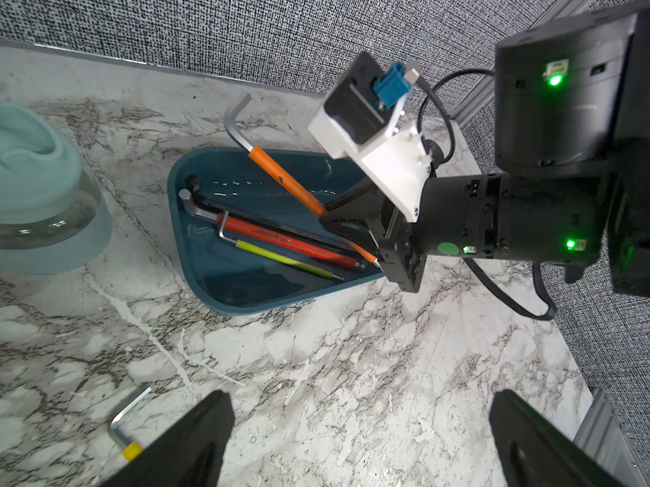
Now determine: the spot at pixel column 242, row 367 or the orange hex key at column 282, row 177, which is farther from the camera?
The spot at pixel column 242, row 367 is the more distant one.
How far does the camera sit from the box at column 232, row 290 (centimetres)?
30.1 centimetres, roughly.
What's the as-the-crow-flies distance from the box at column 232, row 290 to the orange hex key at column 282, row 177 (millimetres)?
Estimated: 146 millimetres.
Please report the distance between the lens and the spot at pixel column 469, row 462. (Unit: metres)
That's 0.345 metres.
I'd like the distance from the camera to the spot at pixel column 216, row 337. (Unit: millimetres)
Around 281 millimetres.
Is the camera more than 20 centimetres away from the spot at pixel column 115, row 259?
Yes.
